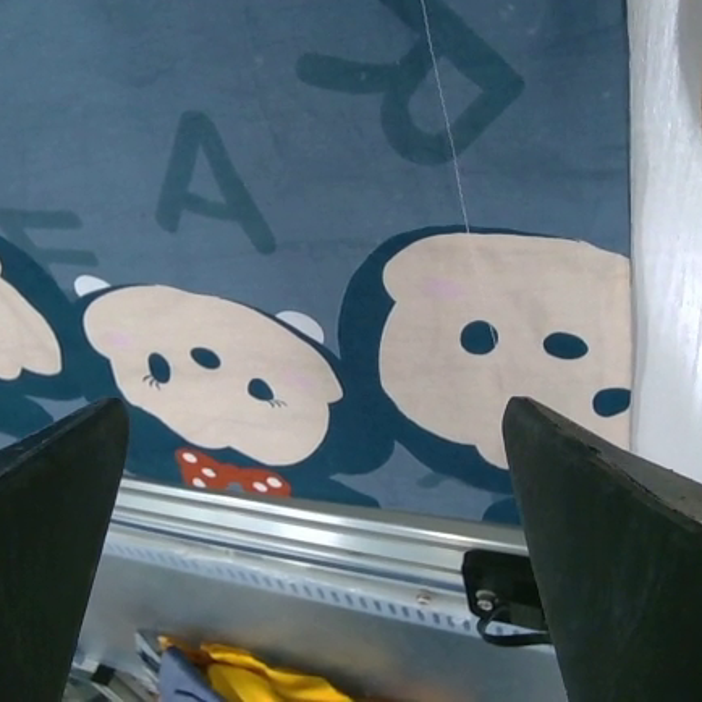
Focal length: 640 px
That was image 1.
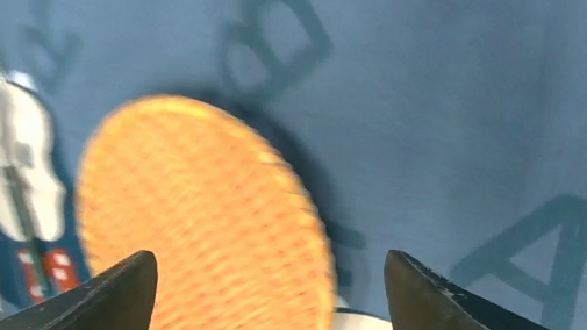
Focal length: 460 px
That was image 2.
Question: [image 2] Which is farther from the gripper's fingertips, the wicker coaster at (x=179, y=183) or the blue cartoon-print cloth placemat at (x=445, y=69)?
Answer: The wicker coaster

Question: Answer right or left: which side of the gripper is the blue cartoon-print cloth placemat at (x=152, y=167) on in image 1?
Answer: Left

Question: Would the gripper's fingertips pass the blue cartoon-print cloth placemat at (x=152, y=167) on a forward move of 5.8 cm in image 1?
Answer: No

